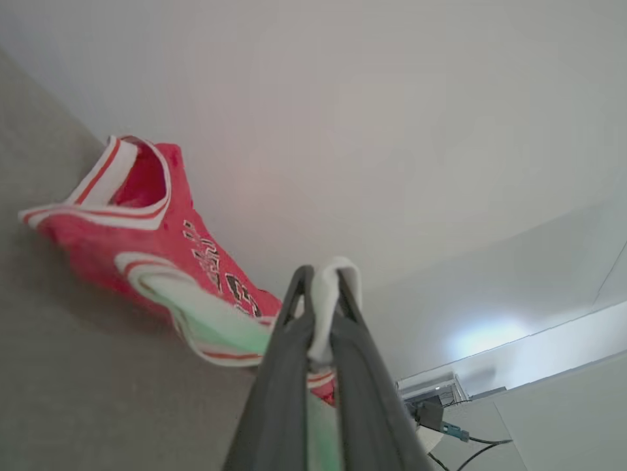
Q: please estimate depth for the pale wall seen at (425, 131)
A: 19.2 inches
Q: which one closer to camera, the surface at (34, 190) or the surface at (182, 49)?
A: the surface at (34, 190)
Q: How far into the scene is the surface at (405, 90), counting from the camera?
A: 17.0 inches
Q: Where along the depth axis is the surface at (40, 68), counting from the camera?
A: 13.5 inches
